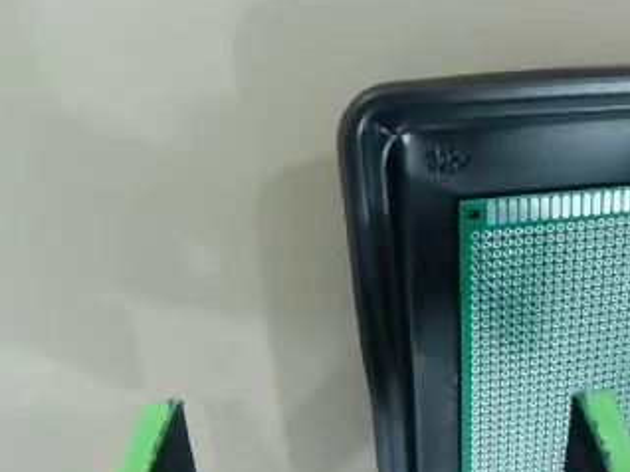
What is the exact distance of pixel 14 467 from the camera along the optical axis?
18.5cm

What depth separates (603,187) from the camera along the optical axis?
0.500 ft

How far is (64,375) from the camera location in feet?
0.57

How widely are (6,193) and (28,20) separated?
0.04 metres

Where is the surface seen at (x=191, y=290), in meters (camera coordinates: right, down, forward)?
(-0.029, 0.013, 0.163)

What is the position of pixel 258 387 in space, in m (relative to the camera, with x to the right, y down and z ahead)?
(-0.014, 0.037, 0.173)

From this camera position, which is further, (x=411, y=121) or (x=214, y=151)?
(x=214, y=151)

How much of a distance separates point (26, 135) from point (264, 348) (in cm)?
7.4

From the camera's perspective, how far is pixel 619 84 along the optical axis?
0.11 metres

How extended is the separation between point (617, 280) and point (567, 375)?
0.092 feet

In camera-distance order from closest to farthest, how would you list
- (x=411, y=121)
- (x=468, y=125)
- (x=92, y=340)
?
(x=411, y=121)
(x=468, y=125)
(x=92, y=340)

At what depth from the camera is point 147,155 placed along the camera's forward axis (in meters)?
0.15

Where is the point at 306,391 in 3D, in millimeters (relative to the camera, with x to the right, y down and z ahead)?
(-3, 38, 173)

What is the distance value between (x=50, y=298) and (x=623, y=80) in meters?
0.14

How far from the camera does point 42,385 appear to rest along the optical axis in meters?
0.17

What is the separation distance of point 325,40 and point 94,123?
0.174ft

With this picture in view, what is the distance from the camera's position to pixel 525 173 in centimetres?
15.1

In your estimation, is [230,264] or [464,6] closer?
[464,6]

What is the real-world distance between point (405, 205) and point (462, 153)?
17 millimetres

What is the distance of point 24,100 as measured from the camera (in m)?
0.15

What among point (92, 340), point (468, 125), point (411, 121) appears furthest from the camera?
point (92, 340)

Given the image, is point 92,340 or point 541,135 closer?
point 541,135

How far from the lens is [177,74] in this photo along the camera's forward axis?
145 millimetres
